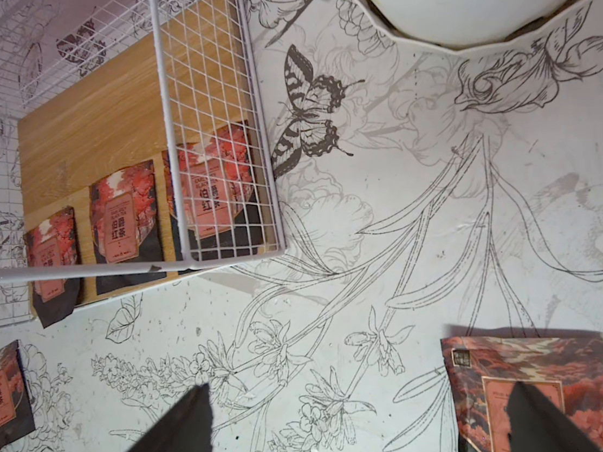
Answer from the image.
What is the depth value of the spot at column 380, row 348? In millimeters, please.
223 millimeters
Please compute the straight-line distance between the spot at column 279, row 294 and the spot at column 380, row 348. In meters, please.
0.079 meters
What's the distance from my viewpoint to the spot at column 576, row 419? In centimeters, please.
16.3 centimeters
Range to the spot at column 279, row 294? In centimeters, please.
26.4 centimeters
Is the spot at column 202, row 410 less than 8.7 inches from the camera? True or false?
true
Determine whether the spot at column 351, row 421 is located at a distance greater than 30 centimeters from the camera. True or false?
false
